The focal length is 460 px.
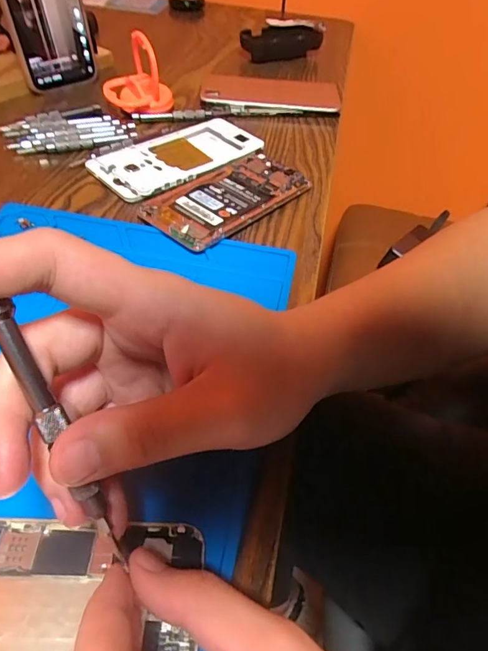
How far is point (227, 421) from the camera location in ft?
0.54

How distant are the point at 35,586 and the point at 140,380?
93 millimetres

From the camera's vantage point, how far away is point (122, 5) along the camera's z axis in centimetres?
76.2

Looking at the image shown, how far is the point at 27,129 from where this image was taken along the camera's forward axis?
1.449ft

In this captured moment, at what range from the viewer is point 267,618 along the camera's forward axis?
15.6 centimetres

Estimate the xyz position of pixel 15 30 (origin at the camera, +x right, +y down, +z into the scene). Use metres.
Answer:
(-0.228, -0.294, 0.471)

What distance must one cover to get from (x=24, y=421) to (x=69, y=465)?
2.3 cm

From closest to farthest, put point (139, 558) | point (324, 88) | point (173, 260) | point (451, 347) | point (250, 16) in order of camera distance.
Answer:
point (139, 558) → point (451, 347) → point (173, 260) → point (324, 88) → point (250, 16)

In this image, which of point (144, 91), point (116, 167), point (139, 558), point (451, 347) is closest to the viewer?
point (139, 558)

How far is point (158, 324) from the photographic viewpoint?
0.537ft

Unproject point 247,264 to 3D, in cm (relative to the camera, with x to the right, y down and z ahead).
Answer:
(0.2, -4.4, 33.3)

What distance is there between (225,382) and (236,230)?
0.21m

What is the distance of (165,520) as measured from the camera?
0.670 ft

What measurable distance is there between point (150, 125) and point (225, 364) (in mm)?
387

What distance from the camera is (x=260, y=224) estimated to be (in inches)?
14.45

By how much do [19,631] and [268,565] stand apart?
0.10 m

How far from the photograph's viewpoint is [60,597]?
0.596 feet

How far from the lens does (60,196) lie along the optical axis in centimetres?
38.4

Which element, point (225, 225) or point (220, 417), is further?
point (225, 225)

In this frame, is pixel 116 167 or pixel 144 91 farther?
pixel 144 91

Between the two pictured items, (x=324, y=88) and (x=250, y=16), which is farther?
(x=250, y=16)

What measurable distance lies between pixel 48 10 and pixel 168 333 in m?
0.48

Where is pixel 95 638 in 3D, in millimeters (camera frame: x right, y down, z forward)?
(-45, 94, 136)
